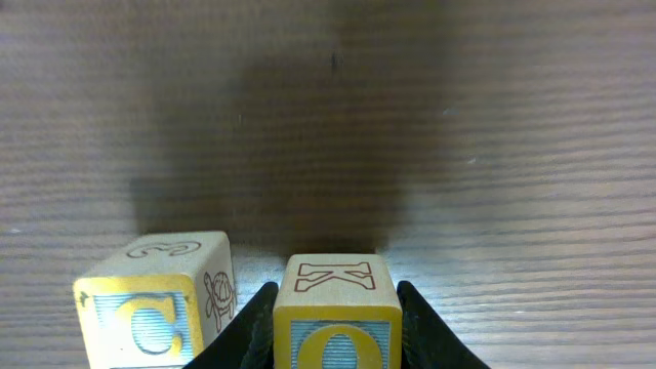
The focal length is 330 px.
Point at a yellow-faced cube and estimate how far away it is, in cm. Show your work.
Position in the image: (338, 313)
Opposite edges: (274, 311), (401, 311)
Apparent size = 401 - 274 = 127 px
Physical size ≈ 2.8 cm
Distance = focal length * physical size / apparent size = 330 * 2.8 / 127 = 7.3 cm
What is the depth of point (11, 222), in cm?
10.8
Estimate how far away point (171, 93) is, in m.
0.100
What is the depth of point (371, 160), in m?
0.105
